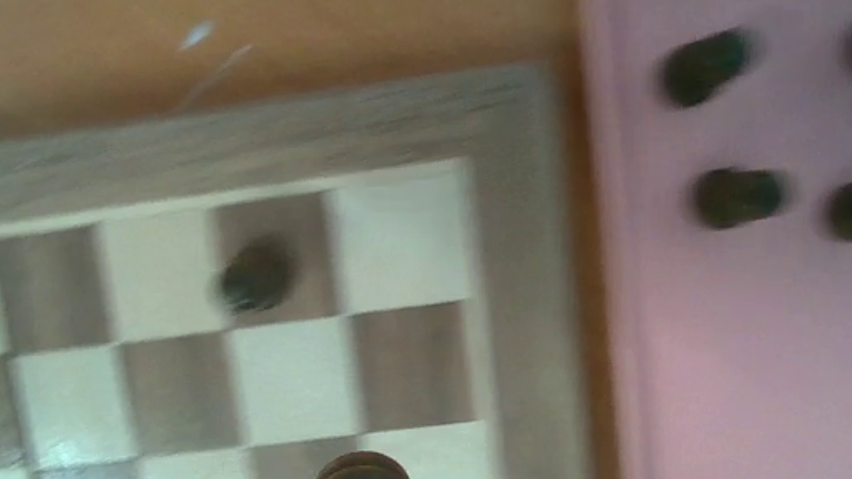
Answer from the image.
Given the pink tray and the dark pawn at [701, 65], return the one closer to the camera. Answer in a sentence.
In the comparison between the pink tray and the dark pawn at [701, 65], the closer to the camera is the dark pawn.

